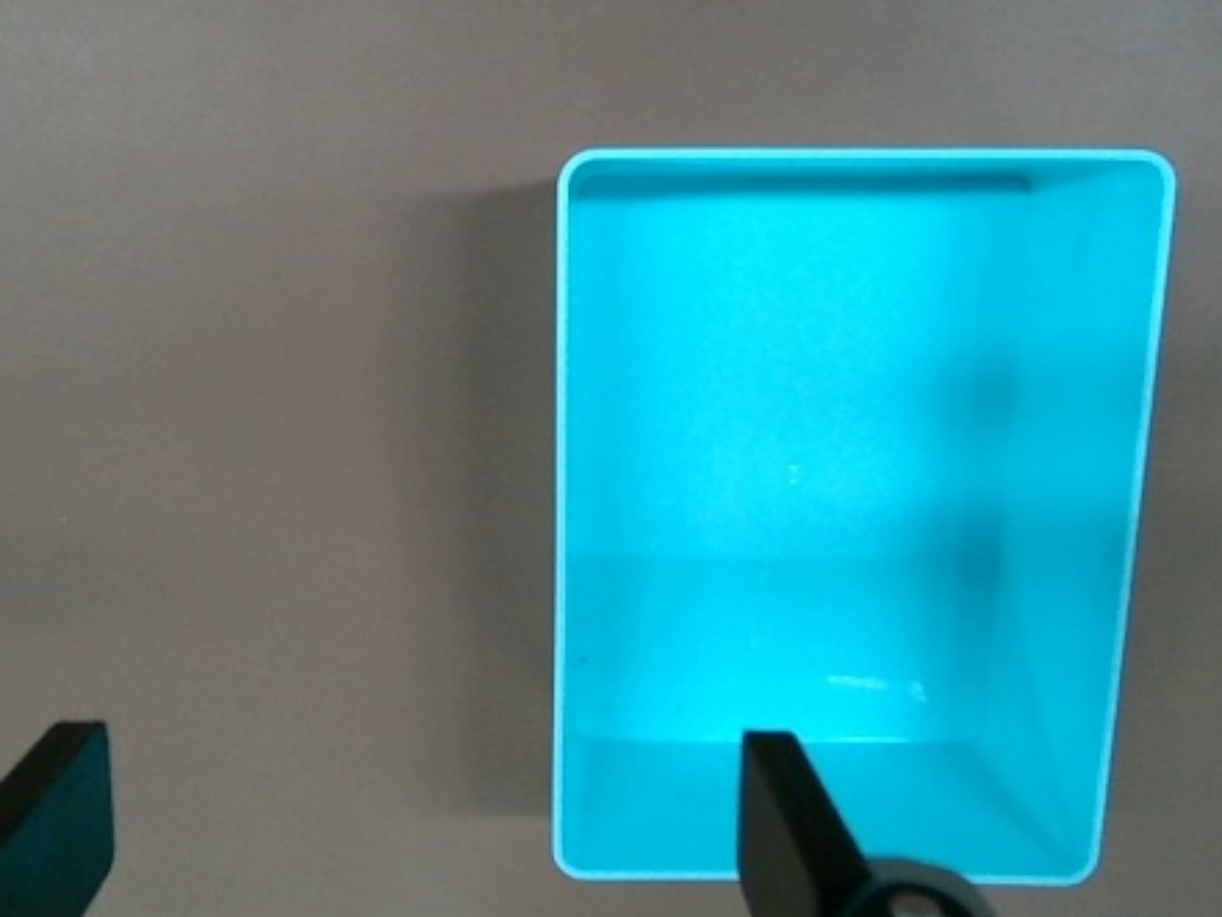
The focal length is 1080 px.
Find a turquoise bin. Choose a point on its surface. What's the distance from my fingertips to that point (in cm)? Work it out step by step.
Where the fingertips would meet: pixel (434, 749), depth ~ 16.4 cm
Turquoise bin: pixel (852, 394), depth ~ 53.1 cm
Forward = object depth - fingertip depth = 53.1 - 16.4 = 36.7 cm
Right of the fingertips ~ 18.3 cm
Down from the fingertips ~ -4.2 cm
Distance = sqrt(forward**2 + right**2 + down**2) = sqrt(36.7**2 + 18.3**2 + (-4.2)**2) = 41.2 cm
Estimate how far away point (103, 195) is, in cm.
52.3
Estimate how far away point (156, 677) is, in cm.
57.0
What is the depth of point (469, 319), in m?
0.529
